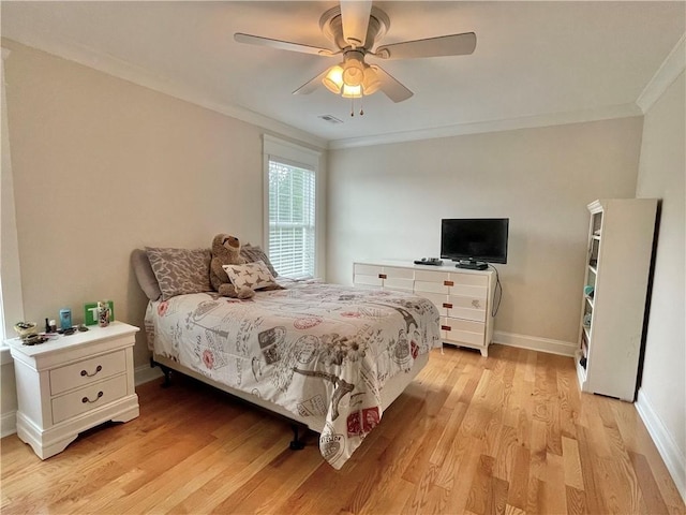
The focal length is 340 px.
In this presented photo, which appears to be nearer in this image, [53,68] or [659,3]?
[659,3]

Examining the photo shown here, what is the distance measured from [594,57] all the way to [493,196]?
1647 mm

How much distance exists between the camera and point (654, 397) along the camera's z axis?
224cm

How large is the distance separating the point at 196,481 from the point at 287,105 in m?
3.00

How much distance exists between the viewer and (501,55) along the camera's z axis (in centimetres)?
219

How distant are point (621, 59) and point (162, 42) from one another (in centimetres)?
293

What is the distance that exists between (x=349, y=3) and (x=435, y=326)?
6.94ft

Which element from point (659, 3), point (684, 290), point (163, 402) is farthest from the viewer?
point (163, 402)

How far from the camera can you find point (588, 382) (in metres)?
2.68

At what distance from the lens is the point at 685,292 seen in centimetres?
195

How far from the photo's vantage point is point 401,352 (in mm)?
2123

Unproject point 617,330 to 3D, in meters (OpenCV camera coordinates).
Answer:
(2.09, 0.56, 2.59)

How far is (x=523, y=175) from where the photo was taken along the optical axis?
11.6 ft

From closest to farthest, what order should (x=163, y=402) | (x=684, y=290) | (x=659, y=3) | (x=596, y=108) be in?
(x=659, y=3) < (x=684, y=290) < (x=163, y=402) < (x=596, y=108)

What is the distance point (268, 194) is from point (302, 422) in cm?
261

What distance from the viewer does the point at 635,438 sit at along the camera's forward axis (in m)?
2.12

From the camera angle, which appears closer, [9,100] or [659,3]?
[659,3]

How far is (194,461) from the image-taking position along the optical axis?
1.84 m

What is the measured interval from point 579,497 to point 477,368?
150 cm

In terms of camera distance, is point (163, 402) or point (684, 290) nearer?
point (684, 290)

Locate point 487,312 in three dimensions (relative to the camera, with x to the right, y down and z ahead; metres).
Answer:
(1.41, 0.54, 3.34)

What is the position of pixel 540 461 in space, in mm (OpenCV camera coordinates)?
(1093, 1128, 1883)

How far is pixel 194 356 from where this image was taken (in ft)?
7.40
